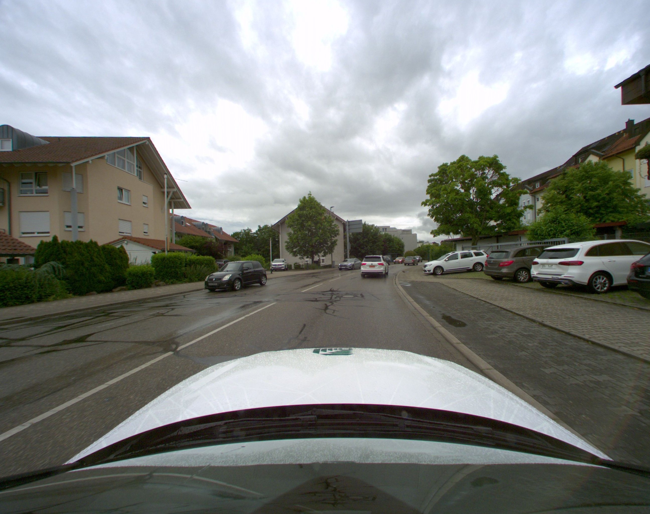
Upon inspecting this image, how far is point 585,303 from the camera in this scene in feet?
20.7

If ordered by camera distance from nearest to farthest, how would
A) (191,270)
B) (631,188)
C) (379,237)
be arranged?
1. (191,270)
2. (631,188)
3. (379,237)

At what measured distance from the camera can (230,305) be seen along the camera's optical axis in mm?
8065

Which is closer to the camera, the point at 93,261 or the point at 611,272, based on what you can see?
the point at 611,272

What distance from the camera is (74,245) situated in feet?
37.5

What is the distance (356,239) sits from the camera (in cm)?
5074

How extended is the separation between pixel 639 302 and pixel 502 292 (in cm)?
300

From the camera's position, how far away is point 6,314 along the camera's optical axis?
7.30m

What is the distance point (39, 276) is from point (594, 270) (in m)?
19.6

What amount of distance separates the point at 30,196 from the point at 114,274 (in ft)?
36.7

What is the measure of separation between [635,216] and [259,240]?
76343 mm

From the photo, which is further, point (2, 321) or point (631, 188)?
point (631, 188)

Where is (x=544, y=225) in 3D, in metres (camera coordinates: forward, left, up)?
(14.28, -12.63, 1.76)

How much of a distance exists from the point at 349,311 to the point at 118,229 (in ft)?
77.2

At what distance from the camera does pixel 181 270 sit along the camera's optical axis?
16.0 m

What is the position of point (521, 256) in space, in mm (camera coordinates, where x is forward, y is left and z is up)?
(10464, -8246, -34)

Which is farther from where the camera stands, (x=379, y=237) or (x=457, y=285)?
(x=379, y=237)

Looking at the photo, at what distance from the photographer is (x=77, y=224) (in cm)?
1730

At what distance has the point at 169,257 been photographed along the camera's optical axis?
611 inches

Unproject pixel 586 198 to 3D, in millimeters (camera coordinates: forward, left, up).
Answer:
(27063, -28568, 6230)

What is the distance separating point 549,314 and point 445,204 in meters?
20.5

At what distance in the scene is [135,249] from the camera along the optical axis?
17839mm

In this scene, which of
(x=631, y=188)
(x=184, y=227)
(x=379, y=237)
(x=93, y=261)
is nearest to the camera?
(x=93, y=261)
